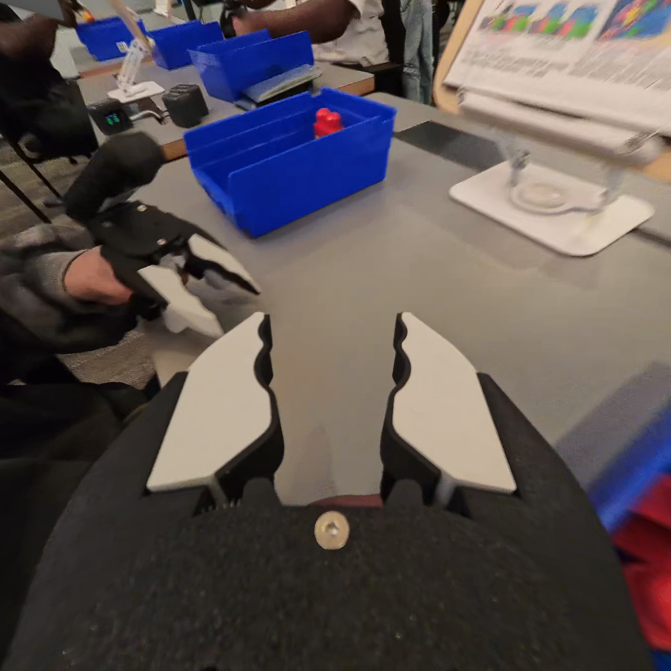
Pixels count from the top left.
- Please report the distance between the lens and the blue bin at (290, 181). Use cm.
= 40.6
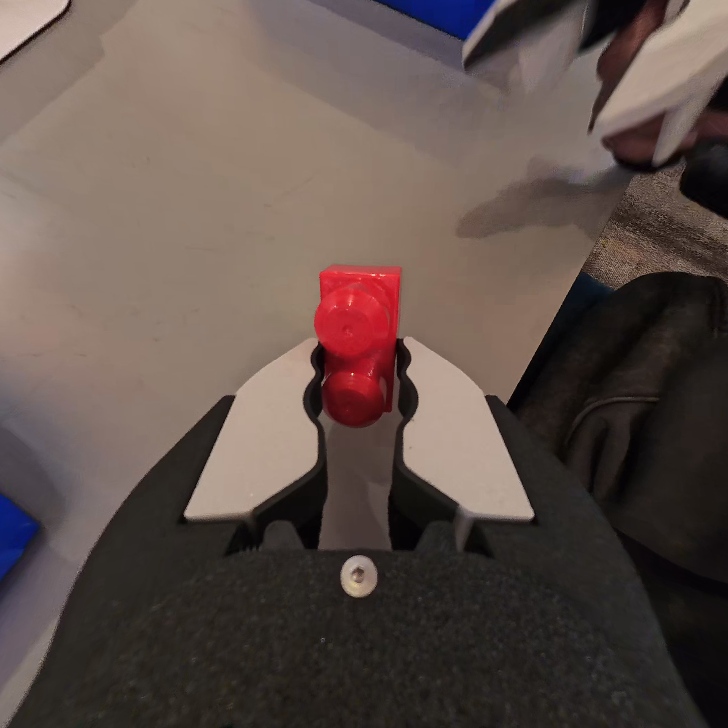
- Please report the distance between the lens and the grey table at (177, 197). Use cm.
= 22.5
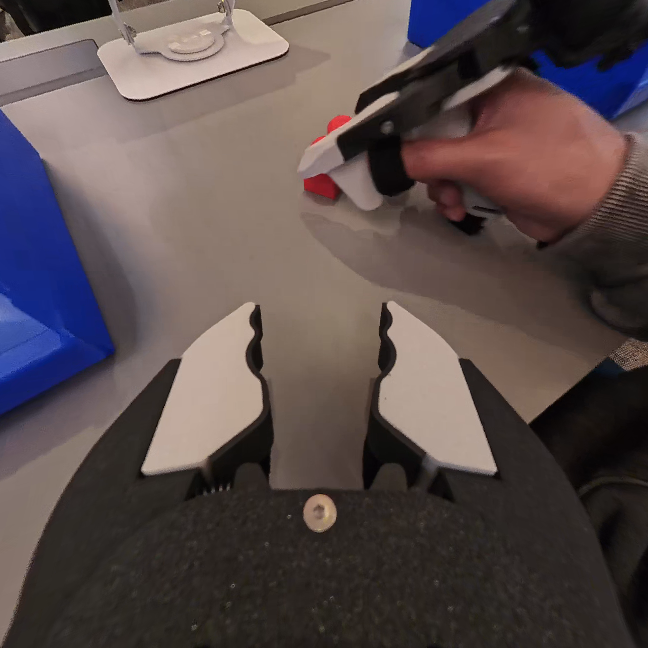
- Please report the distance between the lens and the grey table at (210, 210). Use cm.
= 24.7
